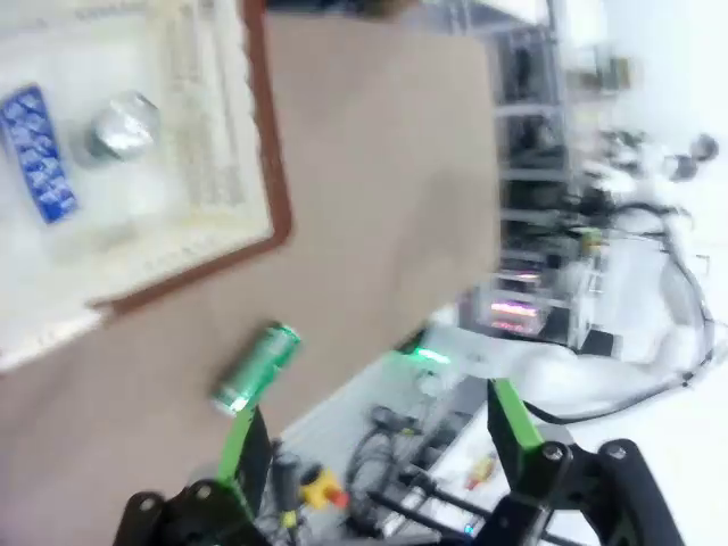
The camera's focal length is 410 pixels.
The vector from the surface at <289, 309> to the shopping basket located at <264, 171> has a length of 33.2 centimetres.
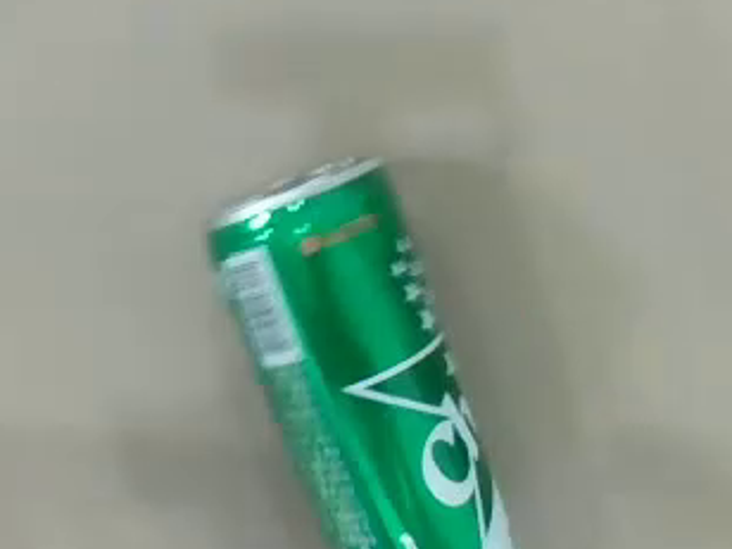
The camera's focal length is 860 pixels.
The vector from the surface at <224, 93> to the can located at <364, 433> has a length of 10.4 centimetres.
